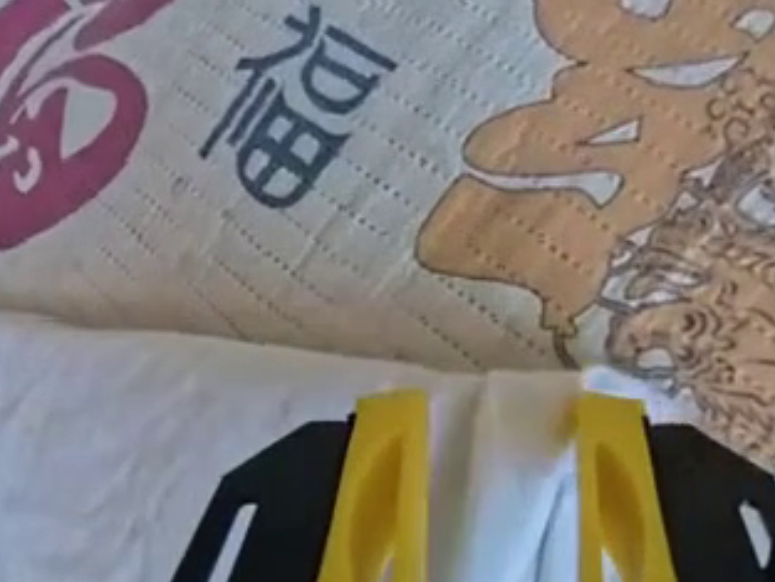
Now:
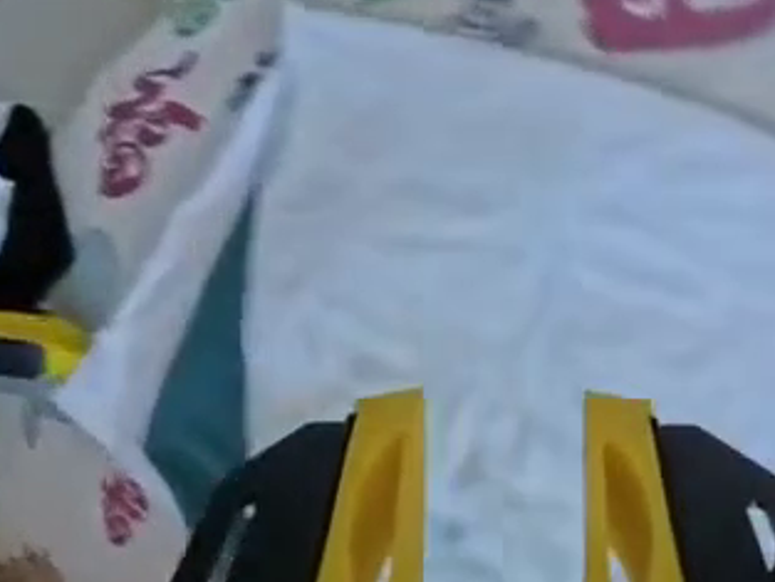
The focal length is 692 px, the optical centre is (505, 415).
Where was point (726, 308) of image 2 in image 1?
[148, 551]
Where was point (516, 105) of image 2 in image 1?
out of view
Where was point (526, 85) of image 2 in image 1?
out of view
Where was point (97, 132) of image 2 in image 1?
out of view
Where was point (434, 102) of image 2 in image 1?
out of view
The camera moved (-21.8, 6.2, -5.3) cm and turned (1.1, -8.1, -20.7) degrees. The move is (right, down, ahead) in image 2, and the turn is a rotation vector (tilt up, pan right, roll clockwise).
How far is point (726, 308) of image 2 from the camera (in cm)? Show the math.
Match in image 1: (148, 551)
Lens distortion: too large to triangulate
Depth ≈ 31.6 cm
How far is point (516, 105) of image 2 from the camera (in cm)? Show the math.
Match in image 1: out of view, so can't triangulate
Depth ≈ 37.8 cm
